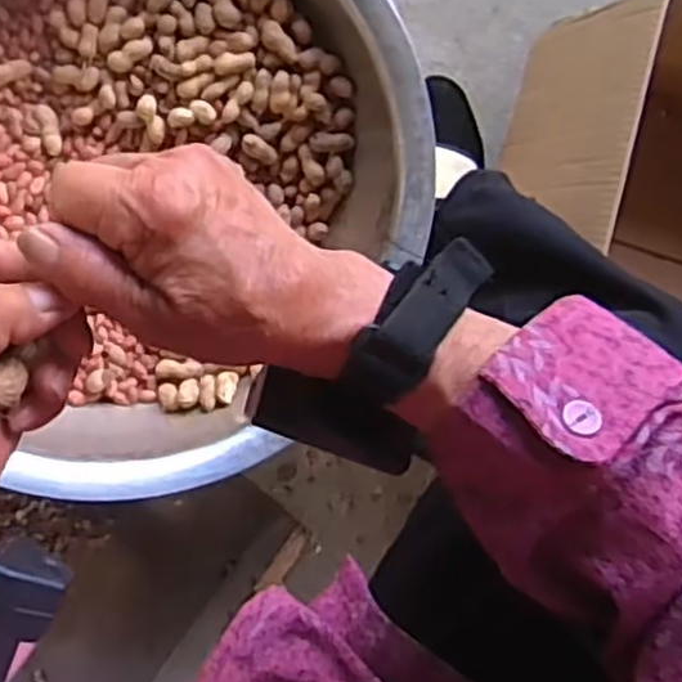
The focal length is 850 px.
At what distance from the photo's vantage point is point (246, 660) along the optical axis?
1.481 ft

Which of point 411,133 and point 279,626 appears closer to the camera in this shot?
point 279,626

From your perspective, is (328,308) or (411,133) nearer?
(328,308)

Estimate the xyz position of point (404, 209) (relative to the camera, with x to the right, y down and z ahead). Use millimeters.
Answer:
(43, -94, 605)

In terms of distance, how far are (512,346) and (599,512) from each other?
0.062m

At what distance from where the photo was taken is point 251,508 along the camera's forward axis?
0.682 meters

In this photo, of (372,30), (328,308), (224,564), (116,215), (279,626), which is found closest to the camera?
(116,215)

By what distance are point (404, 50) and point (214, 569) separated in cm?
42.2

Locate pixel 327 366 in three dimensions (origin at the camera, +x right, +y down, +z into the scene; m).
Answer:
(-0.006, 0.009, 0.305)

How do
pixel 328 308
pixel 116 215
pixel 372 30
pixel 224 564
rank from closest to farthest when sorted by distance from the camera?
pixel 116 215 → pixel 328 308 → pixel 372 30 → pixel 224 564

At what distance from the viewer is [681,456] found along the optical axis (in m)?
0.306

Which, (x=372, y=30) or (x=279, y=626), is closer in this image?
(x=279, y=626)

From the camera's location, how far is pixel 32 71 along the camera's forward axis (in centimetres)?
61.3

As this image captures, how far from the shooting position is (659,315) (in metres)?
0.385

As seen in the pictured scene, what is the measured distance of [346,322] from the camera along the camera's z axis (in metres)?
0.302

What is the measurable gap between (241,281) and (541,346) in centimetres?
10.9

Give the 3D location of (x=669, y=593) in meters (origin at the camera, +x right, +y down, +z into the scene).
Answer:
(0.107, 0.083, 0.301)

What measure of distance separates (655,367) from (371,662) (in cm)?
22.3

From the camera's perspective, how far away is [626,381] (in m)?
0.309

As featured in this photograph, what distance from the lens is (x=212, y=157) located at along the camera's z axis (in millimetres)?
301

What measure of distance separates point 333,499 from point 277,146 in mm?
291

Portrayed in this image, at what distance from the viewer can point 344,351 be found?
11.89 inches

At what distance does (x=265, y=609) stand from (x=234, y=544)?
22.5 centimetres
